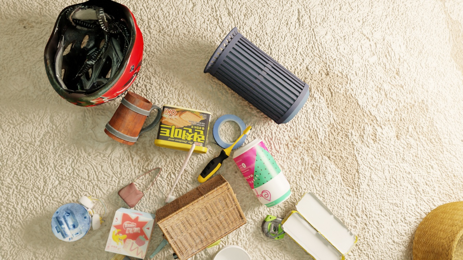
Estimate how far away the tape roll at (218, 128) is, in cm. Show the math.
Edges: (233, 114), (233, 149)
Physical size ~ 9.2 cm
Apparent size = 149 - 114 = 35 px
Focal length ~ 330 px
Depth = focal length * physical size / apparent size = 330 * 9.2 / 35 = 86.7 cm
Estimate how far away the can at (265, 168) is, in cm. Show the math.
Edges: (244, 145), (280, 202)
Physical size ~ 17.3 cm
Apparent size = sqrt((280 - 244)**2 + (202 - 145)**2) = 67 px
Depth = focal length * physical size / apparent size = 330 * 17.3 / 67 = 85.2 cm
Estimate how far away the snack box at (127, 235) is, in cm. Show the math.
Edges: (134, 209), (123, 255)
Physical size ~ 11.3 cm
Apparent size = sqrt((134 - 123)**2 + (255 - 209)**2) = 47 px
Depth = focal length * physical size / apparent size = 330 * 11.3 / 47 = 79.3 cm
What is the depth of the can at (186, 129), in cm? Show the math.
Edges: (159, 125), (207, 133)
Physical size ~ 12.5 cm
Apparent size = sqrt((207 - 159)**2 + (133 - 125)**2) = 49 px
Depth = focal length * physical size / apparent size = 330 * 12.5 / 49 = 84.2 cm
